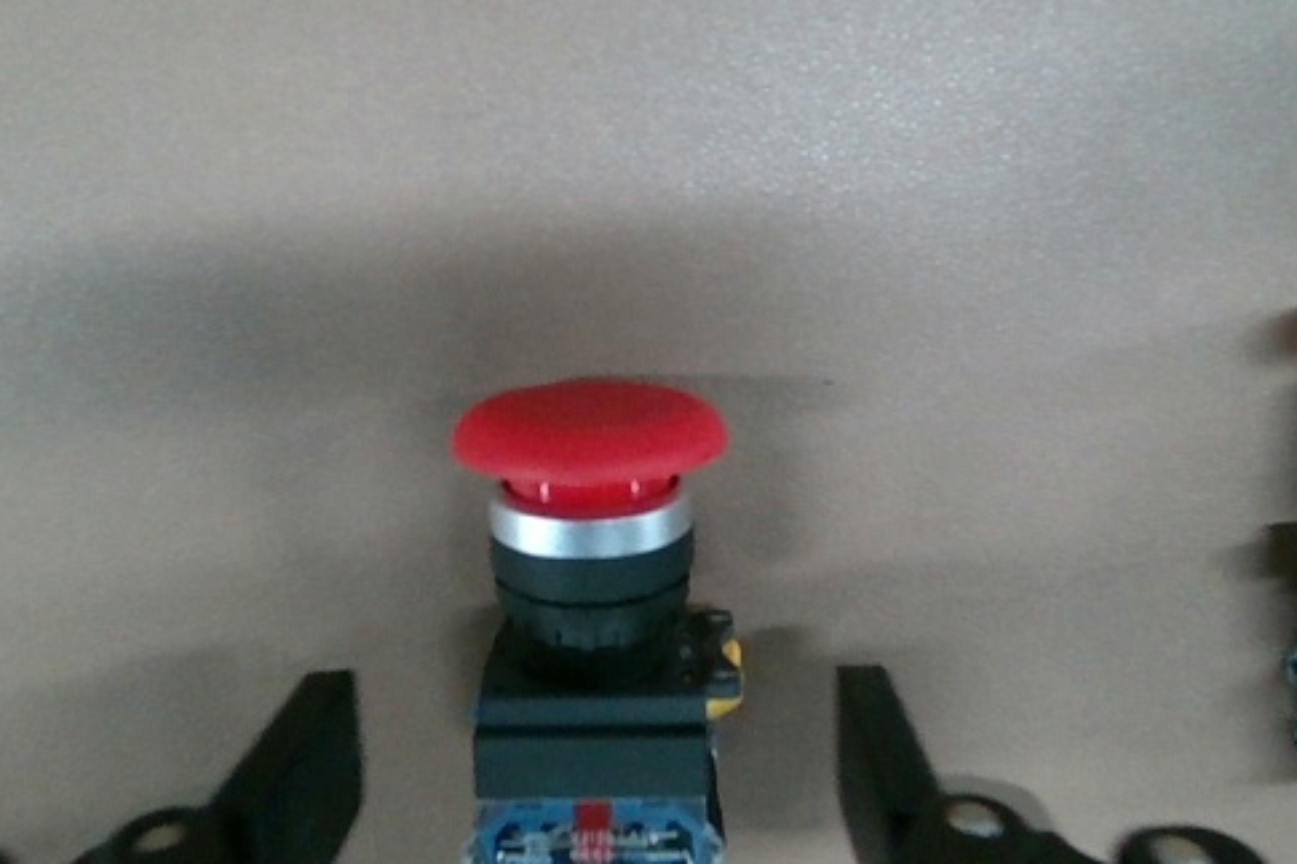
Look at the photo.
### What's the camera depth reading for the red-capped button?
5.4 in

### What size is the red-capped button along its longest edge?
1.5 in

